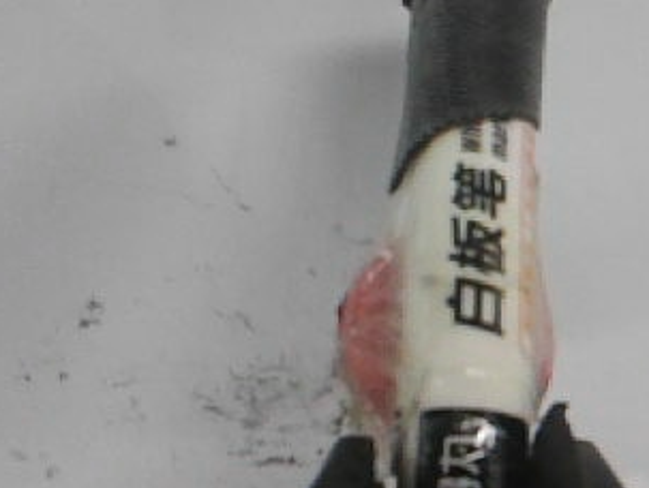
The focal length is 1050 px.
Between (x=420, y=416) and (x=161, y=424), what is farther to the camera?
(x=161, y=424)

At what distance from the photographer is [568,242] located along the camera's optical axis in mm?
212

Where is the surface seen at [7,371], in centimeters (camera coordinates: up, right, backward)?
(-2.7, -6.5, -22.9)

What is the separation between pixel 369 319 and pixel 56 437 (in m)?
0.126

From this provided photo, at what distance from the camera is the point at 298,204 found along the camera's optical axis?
21.2cm

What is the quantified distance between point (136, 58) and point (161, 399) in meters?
0.072

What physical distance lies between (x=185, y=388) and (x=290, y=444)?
0.026 metres

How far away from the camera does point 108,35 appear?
0.202 metres

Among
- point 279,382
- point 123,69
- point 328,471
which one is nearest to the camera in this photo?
point 328,471

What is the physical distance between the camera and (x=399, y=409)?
0.118m

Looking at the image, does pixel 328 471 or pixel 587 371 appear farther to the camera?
pixel 587 371

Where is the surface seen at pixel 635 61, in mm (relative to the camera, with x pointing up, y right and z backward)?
(35, 59, -198)

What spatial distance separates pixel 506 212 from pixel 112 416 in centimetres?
13.2

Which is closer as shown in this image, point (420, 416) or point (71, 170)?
point (420, 416)

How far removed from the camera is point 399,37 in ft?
0.650

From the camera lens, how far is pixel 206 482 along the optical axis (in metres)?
0.238

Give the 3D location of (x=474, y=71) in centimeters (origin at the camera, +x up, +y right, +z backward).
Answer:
(2.2, 1.9, -13.2)

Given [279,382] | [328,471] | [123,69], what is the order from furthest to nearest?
[279,382]
[123,69]
[328,471]

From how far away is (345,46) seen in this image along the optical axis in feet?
0.654

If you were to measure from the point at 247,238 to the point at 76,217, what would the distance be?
0.108 ft

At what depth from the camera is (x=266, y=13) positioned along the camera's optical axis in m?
0.198

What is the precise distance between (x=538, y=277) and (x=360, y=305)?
0.023 meters

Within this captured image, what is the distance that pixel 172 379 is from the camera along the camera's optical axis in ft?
0.750
